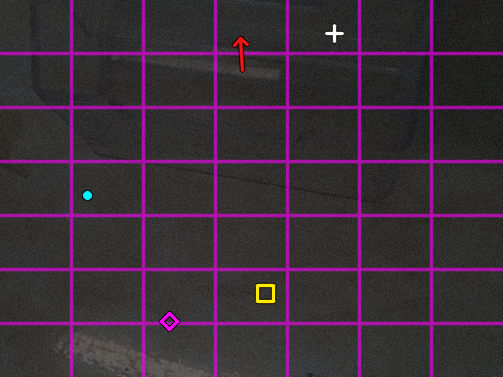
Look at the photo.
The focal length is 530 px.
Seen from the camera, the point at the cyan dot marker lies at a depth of 0.197 m.
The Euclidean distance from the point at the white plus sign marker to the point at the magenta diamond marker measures 0.116 m.
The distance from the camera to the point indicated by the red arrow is 0.184 m.
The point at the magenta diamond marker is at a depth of 0.196 m.
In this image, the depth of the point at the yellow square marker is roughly 0.190 m.
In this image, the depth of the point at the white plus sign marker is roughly 0.179 m.
